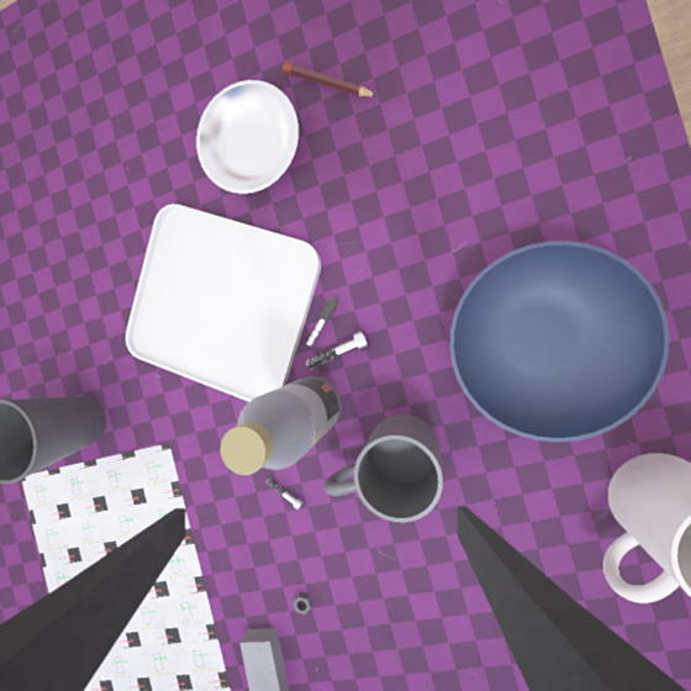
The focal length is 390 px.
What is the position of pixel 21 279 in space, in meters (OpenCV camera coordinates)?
(-0.380, -0.077, 0.460)

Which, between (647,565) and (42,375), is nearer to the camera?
(647,565)

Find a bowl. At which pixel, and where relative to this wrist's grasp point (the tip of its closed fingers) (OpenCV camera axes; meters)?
(559, 341), offset (0.193, -0.074, 0.178)

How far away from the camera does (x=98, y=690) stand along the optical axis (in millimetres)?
460

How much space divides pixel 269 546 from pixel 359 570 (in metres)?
0.10

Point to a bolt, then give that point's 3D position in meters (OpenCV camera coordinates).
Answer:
[341,349], at (-0.004, 0.004, 0.366)

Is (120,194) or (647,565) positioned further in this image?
(120,194)

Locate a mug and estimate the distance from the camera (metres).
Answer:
(395, 470), 0.371 metres

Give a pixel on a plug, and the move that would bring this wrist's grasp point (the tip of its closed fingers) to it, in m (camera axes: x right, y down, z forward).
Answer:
(323, 317), offset (-0.011, -0.097, 0.215)

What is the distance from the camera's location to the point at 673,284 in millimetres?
320

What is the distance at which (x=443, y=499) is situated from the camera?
36.6 cm

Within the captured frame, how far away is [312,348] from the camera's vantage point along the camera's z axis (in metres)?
0.39

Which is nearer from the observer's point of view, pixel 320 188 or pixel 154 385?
pixel 320 188

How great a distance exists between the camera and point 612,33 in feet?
1.05

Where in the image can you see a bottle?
[281, 426]

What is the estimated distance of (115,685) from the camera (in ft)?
1.49

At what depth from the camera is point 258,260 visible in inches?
15.45

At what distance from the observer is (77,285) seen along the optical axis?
1.455 feet

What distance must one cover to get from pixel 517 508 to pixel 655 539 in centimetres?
10.5

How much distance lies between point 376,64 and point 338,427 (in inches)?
13.51

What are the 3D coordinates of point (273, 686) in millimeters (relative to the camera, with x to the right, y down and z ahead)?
(-72, 341, 391)

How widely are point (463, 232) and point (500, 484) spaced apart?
0.23 m

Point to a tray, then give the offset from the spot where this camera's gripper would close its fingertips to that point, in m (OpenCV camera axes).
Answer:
(221,301), offset (-0.118, -0.116, 0.245)
